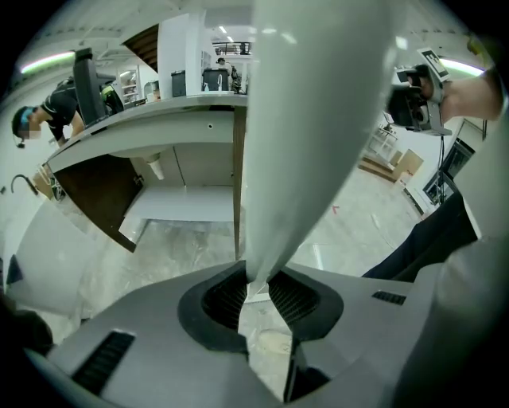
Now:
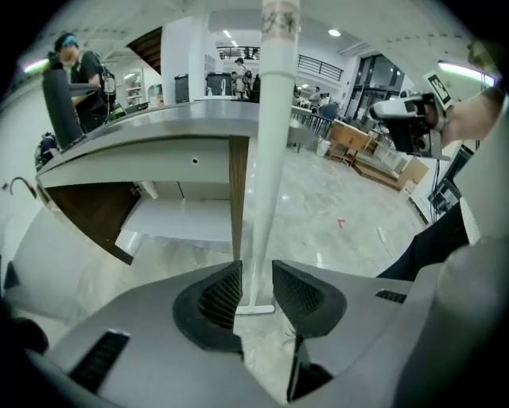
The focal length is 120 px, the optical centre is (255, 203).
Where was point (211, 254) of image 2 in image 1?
[212, 237]
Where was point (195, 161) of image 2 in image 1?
[210, 126]
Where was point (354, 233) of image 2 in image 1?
[348, 219]
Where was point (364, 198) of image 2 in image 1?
[358, 187]
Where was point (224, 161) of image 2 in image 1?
[231, 126]
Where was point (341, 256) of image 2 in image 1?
[336, 239]
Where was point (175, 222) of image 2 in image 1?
[177, 207]
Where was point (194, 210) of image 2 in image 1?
[195, 195]
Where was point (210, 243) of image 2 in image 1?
[211, 227]
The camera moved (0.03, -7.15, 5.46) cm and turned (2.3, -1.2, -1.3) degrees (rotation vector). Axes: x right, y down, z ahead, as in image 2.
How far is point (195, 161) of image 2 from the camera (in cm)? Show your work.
Same point in image 1: (210, 126)
Lens distortion: too large to triangulate
Depth ≈ 11.6 cm
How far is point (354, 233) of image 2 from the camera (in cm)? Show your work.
Same point in image 1: (348, 219)
Lens distortion: too large to triangulate
Depth ≈ 95.2 cm
